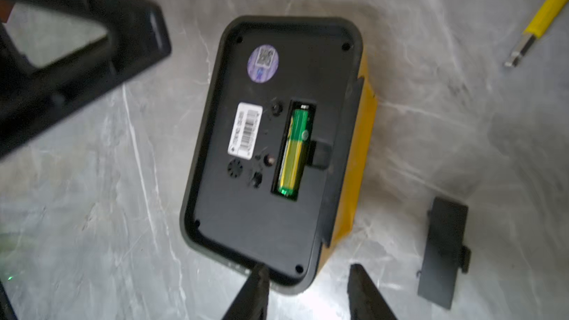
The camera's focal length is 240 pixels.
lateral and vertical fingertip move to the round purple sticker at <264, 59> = Left: 2.9cm; up: 6.4cm
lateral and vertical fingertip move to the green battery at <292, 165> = Left: 0.9cm; up: 1.4cm
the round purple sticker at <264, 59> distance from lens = 15.4cm
